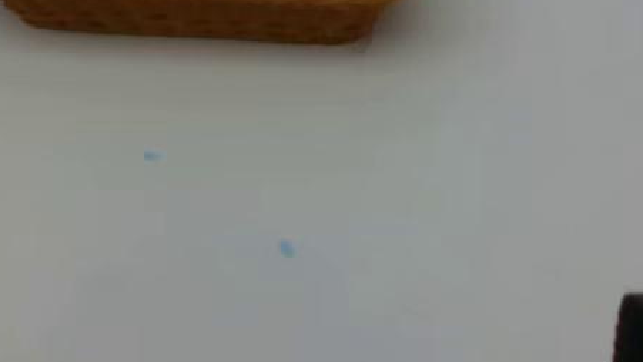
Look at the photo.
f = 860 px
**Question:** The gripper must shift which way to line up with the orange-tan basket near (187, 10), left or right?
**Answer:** Easy: left.

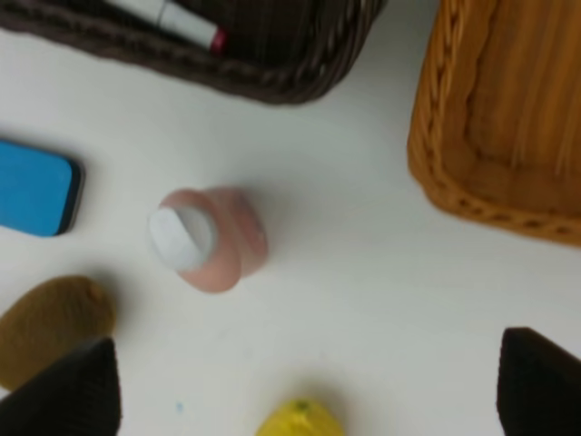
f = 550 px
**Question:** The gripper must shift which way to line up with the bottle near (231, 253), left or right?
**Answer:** Easy: left.

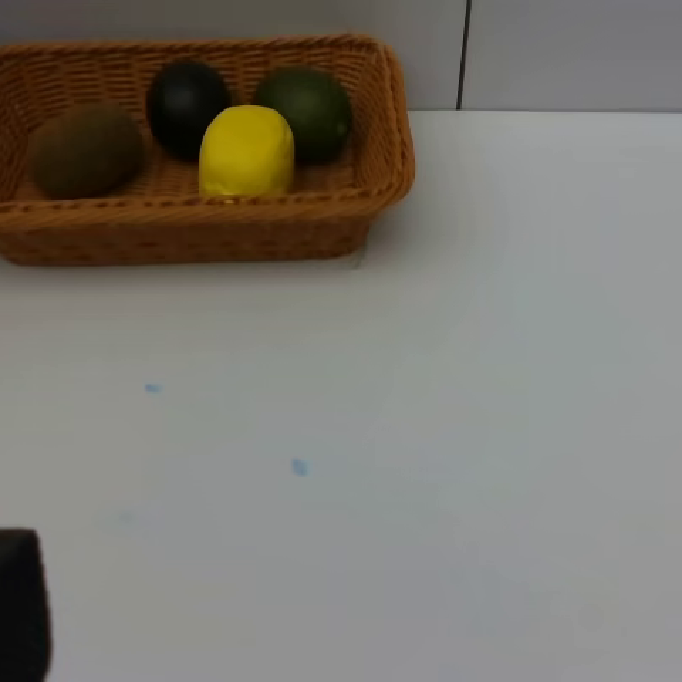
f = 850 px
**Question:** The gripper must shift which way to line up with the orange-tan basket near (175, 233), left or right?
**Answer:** Easy: left.

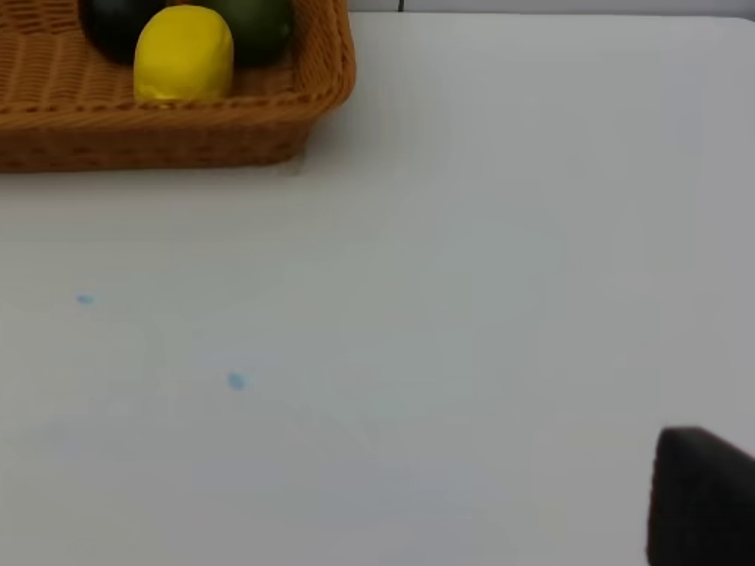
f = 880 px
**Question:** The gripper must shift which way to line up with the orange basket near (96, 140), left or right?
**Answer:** Easy: left.

